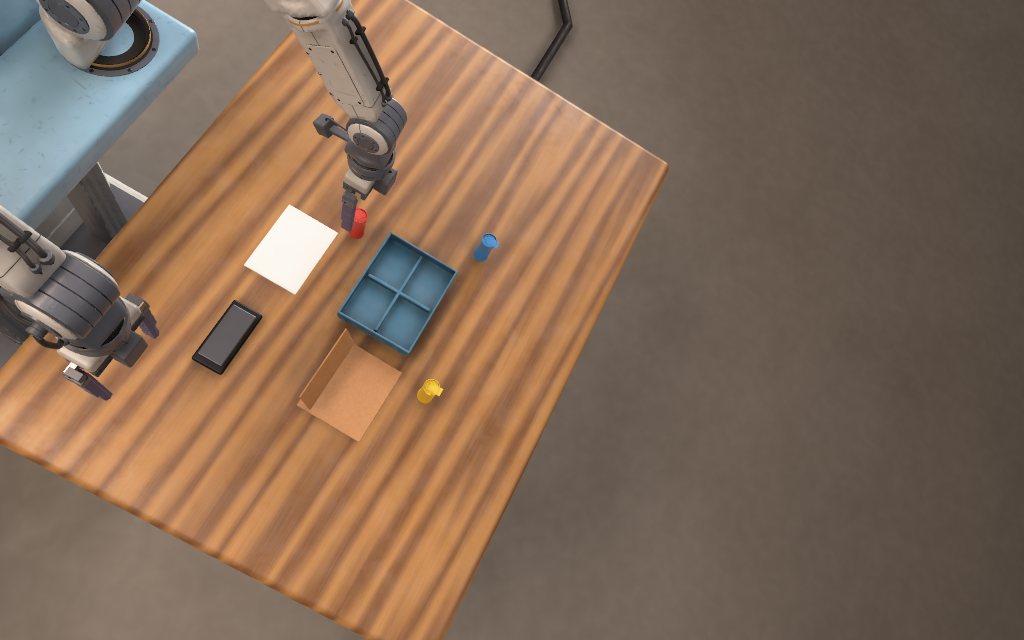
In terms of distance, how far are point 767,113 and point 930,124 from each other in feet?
2.67

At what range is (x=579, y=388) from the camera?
2.22 meters

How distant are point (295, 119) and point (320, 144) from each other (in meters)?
0.07

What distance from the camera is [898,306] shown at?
268.2cm

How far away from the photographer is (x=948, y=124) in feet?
10.06

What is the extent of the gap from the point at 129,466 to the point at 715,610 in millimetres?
1706

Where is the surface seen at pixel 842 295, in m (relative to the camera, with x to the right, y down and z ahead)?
(1.212, -0.090, 2.624)

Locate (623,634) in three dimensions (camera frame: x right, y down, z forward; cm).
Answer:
(31.7, 89.4, 203.3)

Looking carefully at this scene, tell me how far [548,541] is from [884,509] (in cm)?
119.4

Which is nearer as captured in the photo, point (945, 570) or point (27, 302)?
point (27, 302)

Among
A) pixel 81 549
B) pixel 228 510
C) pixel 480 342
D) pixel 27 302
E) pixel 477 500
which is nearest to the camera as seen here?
pixel 27 302

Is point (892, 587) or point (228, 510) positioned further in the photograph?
point (892, 587)

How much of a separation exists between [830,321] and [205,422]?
2181mm

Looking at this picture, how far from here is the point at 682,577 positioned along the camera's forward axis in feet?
7.00

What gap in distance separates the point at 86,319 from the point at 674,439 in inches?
74.35

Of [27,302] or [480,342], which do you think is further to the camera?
[480,342]

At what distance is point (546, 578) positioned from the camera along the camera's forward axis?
6.631 feet

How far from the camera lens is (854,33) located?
307.5 cm

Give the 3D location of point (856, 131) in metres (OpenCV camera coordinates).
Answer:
(1.396, -0.764, 2.899)

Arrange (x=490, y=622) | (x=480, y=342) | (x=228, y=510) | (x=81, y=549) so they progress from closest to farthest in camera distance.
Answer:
(x=228, y=510) < (x=480, y=342) < (x=81, y=549) < (x=490, y=622)

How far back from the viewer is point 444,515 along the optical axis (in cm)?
119.3

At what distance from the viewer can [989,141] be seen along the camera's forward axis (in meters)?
3.11

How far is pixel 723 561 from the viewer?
7.163 feet
